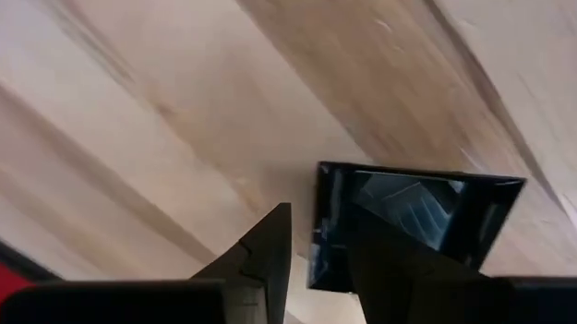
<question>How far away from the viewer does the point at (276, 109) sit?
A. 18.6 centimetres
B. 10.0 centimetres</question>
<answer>B.</answer>
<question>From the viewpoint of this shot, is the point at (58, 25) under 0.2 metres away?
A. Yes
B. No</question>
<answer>A.</answer>
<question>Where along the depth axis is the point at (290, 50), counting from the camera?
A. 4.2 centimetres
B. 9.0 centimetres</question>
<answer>B.</answer>
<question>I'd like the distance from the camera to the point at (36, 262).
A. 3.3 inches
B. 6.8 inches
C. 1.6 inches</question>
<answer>B.</answer>
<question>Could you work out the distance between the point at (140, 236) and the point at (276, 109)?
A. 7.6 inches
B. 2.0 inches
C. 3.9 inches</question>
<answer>C.</answer>
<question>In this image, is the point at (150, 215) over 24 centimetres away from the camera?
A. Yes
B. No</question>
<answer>B.</answer>
